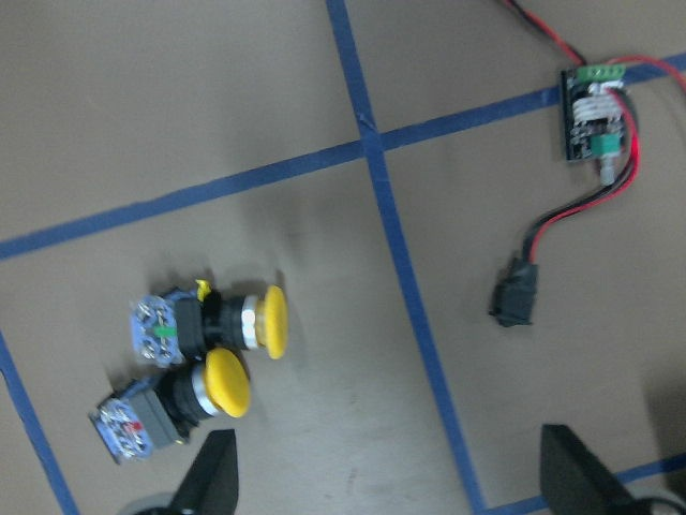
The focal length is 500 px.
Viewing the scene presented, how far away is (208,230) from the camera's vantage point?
26.3cm

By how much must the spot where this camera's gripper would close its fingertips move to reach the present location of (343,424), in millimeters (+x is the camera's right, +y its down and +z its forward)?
(-14, 34, 115)

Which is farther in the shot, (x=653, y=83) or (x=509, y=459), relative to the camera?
(x=509, y=459)

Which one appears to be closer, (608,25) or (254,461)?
(608,25)

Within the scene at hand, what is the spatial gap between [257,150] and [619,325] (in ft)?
0.707

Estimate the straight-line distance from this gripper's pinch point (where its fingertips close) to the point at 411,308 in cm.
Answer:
11.3

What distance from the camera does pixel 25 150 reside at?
0.255 metres

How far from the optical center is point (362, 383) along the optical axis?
0.272 metres

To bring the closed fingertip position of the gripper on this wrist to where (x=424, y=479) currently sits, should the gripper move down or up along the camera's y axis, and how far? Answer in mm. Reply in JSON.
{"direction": "down", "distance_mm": 67}

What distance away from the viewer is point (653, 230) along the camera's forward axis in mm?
262

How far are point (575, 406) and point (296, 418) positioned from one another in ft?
0.509

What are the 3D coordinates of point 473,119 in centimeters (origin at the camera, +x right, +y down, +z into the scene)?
(6.5, -7.2, 25.5)

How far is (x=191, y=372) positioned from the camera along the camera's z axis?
26.2 centimetres

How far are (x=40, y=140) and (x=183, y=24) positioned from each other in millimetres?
95

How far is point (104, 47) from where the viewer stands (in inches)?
9.95

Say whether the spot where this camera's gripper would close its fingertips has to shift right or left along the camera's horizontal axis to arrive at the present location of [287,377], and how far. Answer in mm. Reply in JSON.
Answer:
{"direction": "left", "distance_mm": 44}

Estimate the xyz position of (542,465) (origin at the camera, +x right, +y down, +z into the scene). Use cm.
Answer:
(5.7, 5.9, 14.3)

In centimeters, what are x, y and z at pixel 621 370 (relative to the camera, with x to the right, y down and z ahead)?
(15.2, 6.1, 27.4)

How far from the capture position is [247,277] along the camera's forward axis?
10.40 inches

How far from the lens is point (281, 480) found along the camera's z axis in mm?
280

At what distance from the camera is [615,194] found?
259 millimetres

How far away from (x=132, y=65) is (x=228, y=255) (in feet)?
0.356

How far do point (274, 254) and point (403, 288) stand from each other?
7.0cm

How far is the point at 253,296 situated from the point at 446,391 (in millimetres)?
117
